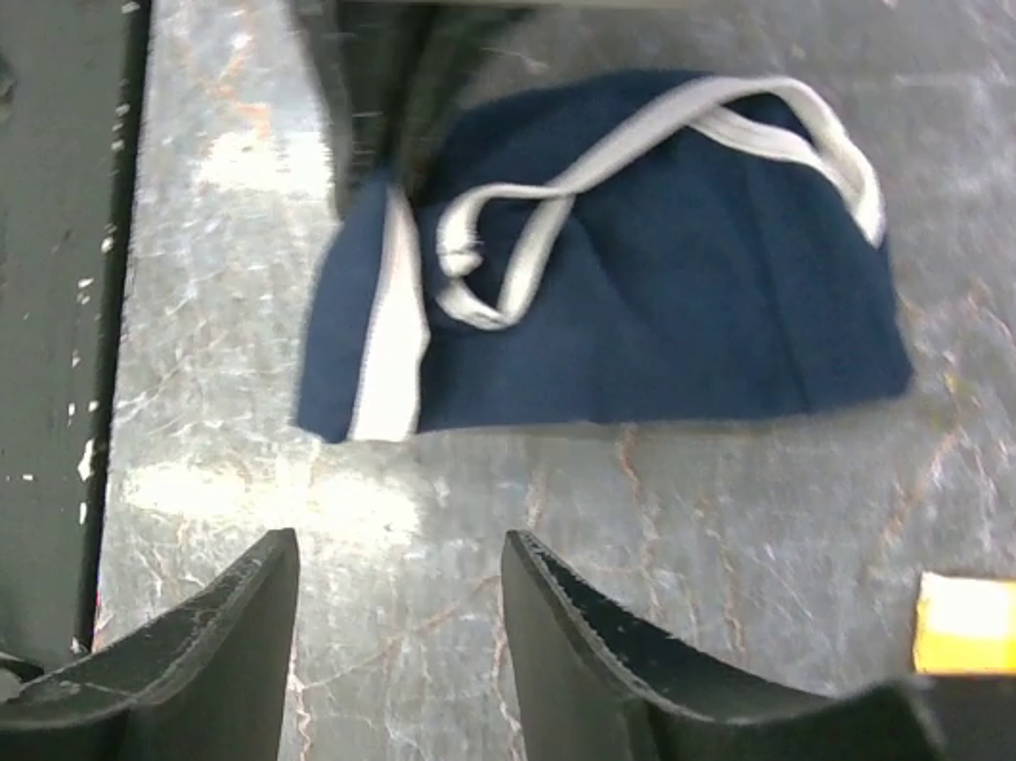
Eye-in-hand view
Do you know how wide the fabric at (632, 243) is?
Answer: approximately 9.5 cm
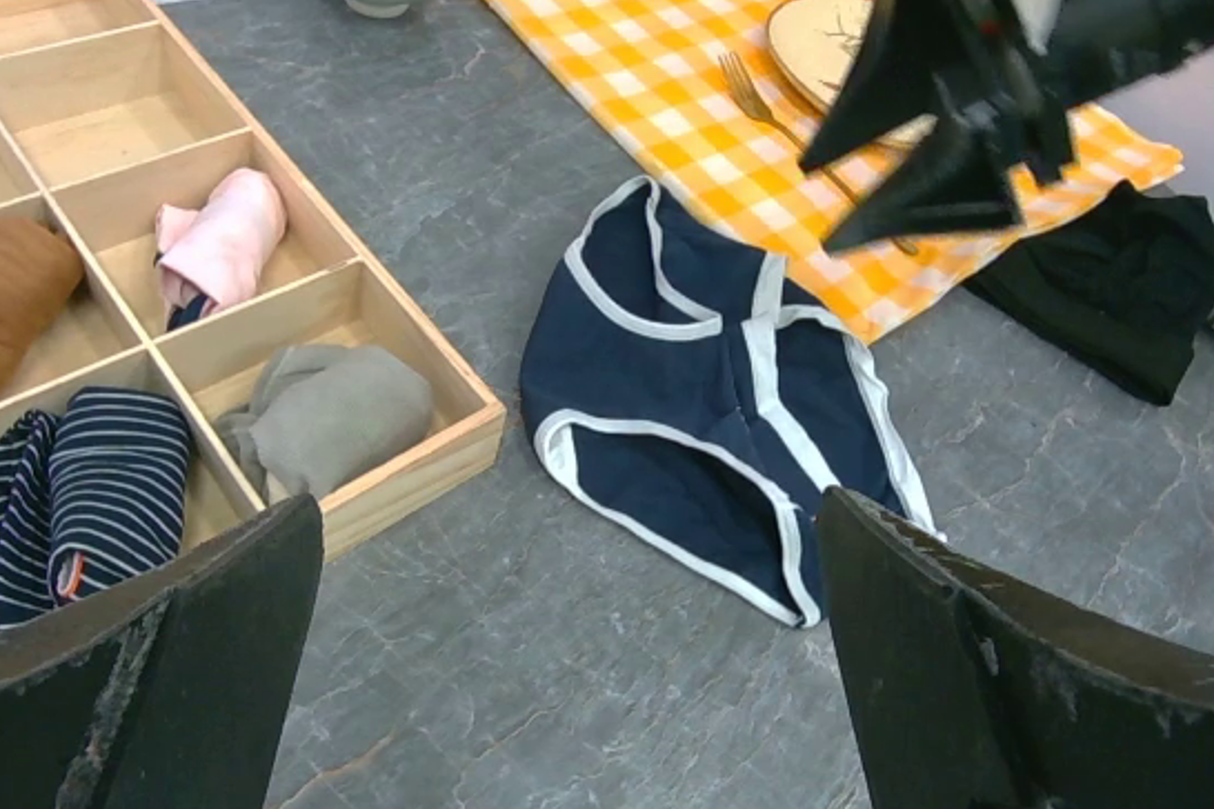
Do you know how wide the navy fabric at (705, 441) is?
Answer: approximately 22.5 cm
